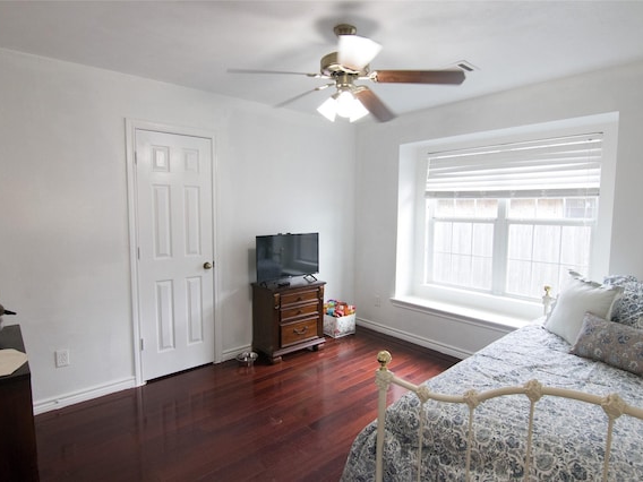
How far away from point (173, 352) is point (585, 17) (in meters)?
3.71

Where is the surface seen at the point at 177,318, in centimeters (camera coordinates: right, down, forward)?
(-127, 68, 318)

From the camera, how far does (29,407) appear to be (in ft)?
4.62

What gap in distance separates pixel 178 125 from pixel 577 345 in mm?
3328

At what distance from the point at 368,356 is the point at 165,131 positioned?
9.17 feet

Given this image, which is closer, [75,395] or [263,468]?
[263,468]

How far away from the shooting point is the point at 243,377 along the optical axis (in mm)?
3137

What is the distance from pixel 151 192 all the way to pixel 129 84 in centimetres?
85

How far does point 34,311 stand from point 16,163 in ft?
3.35

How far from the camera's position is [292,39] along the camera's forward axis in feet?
7.07

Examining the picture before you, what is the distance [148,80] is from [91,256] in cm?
147

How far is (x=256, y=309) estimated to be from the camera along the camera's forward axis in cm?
360

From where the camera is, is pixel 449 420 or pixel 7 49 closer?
pixel 449 420

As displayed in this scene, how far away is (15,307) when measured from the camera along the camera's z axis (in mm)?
2480

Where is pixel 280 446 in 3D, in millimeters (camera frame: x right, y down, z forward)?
(-257, 1284, 2237)

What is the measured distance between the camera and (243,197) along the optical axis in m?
3.54

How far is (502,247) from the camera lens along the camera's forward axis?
3555mm

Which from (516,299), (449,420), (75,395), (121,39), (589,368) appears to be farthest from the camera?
(516,299)

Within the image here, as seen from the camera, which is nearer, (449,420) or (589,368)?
(449,420)

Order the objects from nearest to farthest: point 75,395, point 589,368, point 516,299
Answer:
point 589,368 < point 75,395 < point 516,299

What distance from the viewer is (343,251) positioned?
446cm

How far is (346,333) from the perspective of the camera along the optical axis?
417 cm

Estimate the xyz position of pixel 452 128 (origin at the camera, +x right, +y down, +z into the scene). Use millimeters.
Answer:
(1294, -1114, 3499)
